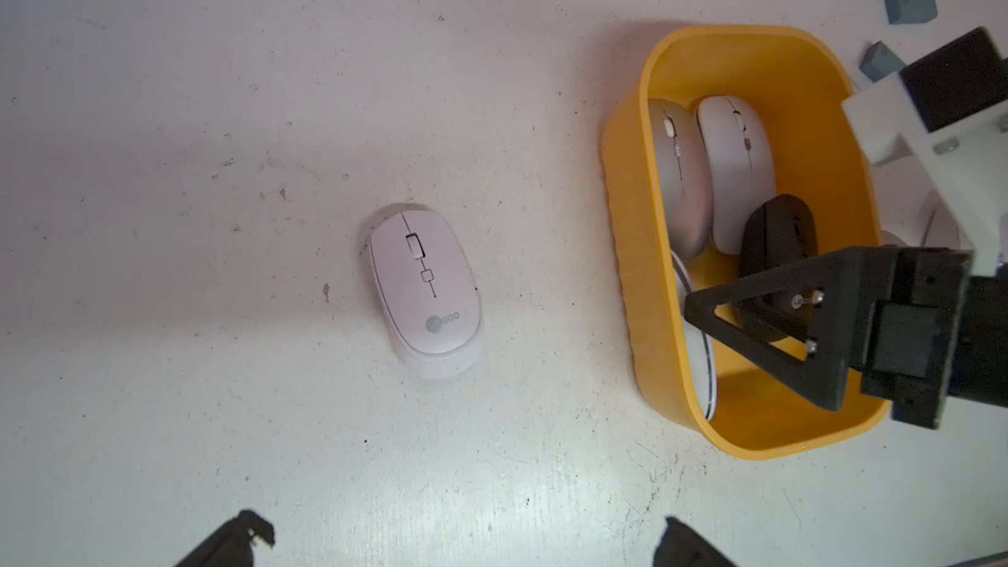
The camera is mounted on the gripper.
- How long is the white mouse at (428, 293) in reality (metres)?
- About 0.099 metres, I think.
